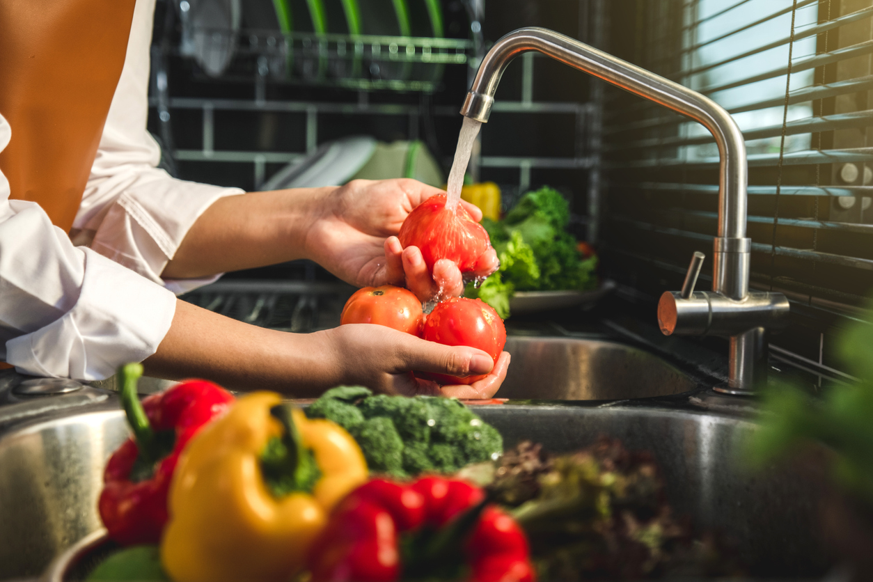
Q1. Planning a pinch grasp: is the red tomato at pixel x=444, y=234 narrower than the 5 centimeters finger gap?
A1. No.

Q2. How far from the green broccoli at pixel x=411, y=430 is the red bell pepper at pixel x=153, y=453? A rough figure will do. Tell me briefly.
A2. ~16 centimeters

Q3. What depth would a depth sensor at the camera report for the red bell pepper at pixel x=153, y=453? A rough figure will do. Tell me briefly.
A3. The camera is 58 centimeters from the red bell pepper at pixel x=153, y=453.

